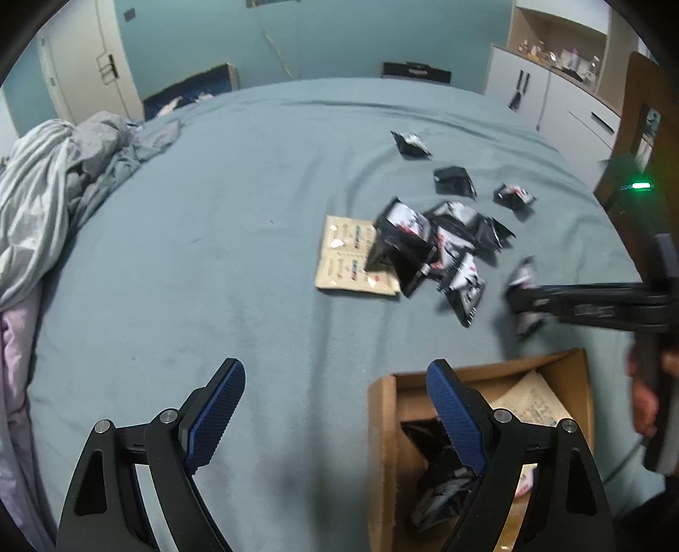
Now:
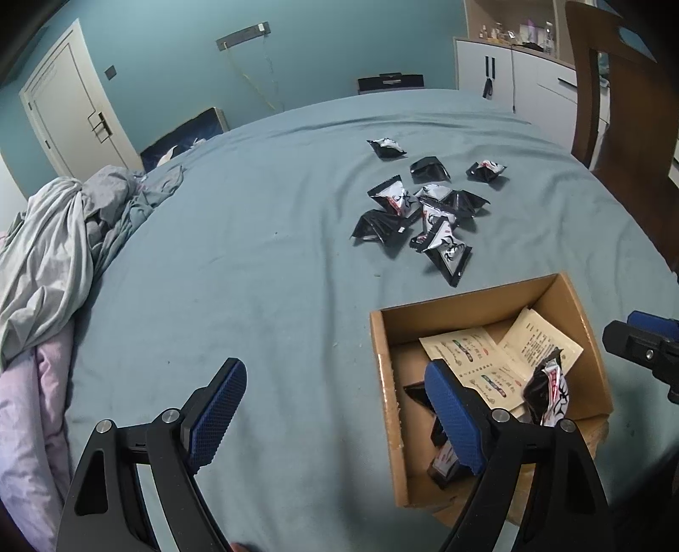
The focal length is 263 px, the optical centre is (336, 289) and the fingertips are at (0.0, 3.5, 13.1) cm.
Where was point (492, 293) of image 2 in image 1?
[505, 364]
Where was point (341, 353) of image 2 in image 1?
[330, 387]
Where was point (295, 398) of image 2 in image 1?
[273, 430]
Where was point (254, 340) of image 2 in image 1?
[233, 351]
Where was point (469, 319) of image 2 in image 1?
[478, 378]
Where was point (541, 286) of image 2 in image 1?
[557, 357]
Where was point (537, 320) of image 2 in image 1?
[542, 388]
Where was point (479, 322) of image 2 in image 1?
[485, 379]
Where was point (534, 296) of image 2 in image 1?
[546, 362]
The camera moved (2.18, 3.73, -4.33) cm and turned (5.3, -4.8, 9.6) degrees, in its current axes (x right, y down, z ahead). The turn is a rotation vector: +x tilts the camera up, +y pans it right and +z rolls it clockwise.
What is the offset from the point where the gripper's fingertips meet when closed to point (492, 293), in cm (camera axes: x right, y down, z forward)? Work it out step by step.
In image 1: (505, 364)
Lens distortion: too large to triangulate
Depth ≈ 17.3 cm
Right of the camera ≈ 11.8 cm
Down from the camera ≈ 0.3 cm
Offset = (right, down, depth) - fingertips = (11.8, 0.3, 17.3) - (0.0, 3.5, 13.1) = (11.8, -3.2, 4.2) cm
Between the fingers? no
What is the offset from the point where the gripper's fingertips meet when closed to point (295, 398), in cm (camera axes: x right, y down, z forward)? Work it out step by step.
In image 1: (273, 430)
Lens distortion: too large to triangulate
Depth ≈ 21.9 cm
Right of the camera ≈ -3.7 cm
Down from the camera ≈ 9.8 cm
Offset = (right, down, depth) - fingertips = (-3.7, 9.8, 21.9) - (0.0, 3.5, 13.1) = (-3.7, 6.3, 8.8) cm
Between the fingers? no
